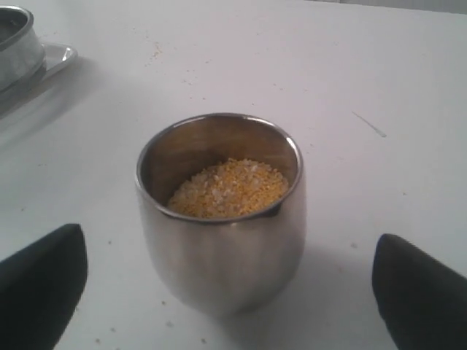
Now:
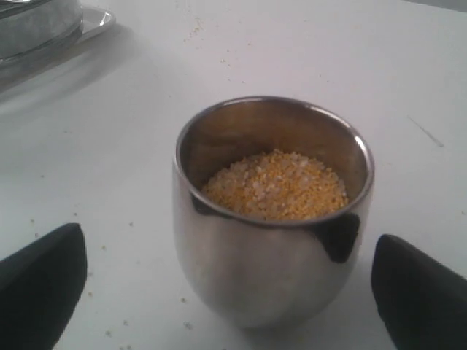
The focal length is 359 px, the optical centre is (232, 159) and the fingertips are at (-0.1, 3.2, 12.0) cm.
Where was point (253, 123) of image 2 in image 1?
[202, 139]
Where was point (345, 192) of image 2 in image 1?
[288, 187]
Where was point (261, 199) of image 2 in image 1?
[220, 203]
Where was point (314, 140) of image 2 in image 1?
[259, 146]
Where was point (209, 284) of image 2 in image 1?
[182, 284]
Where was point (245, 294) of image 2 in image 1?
[213, 285]
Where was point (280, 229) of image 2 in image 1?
[229, 224]
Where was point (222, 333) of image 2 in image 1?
[201, 325]
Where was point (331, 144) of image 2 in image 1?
[272, 147]
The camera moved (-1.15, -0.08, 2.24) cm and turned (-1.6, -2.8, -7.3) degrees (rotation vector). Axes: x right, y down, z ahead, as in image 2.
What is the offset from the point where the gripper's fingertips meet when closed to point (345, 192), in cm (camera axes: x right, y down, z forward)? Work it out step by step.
In image 1: (288, 187)
Lens distortion: small
With the camera's turn undone = (288, 187) rotated by (1.6, 2.8, 7.3) degrees = (303, 185)
Parallax in x = 303 - 345 = -42 px
Pixels from centre = 303 - 232 = 71 px
Depth = (focal length * move right - pixels from centre * move ahead) / parallax = (359 * (-1.15) - 71 * 2.24) / (-42) = (-412.85 - 159.04) / (-42) = -571.89 / (-42) = 13.6 cm
Right of the camera = (x - centre x) * depth / focal length = (345 - 232) * 13.6 / 359 = 4.3 cm
Down from the camera = (y - centre y) * depth / focal length = (192 - 159) * 13.6 / 359 = 1.3 cm
Offset = (right, down, depth) - fingertips = (4.3, 1.3, 13.6) - (-0.1, 3.2, 12.0) = (4.4, -1.9, 1.6) cm
If I closed now, would that point be between the fingertips? no
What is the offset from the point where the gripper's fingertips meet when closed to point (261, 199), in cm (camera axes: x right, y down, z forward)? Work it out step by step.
In image 1: (220, 203)
Lens distortion: small
With the camera's turn undone = (220, 203) rotated by (1.6, 2.8, 7.3) degrees = (233, 192)
Parallax in x = 233 - 261 = -28 px
Pixels from centre = 233 - 232 = 1 px
Depth = (focal length * move right - pixels from centre * move ahead) / parallax = (359 * (-1.15) - 1 * 2.24) / (-28) = (-412.85 - 2.24) / (-28) = -415.09 / (-28) = 14.8 cm
Right of the camera = (x - centre x) * depth / focal length = (261 - 232) * 14.8 / 359 = 1.2 cm
Down from the camera = (y - centre y) * depth / focal length = (199 - 159) * 14.8 / 359 = 1.6 cm
Offset = (right, down, depth) - fingertips = (1.2, 1.6, 14.8) - (-0.1, 3.2, 12.0) = (1.3, -1.6, 2.8) cm
If I closed now, would that point be between the fingertips? no
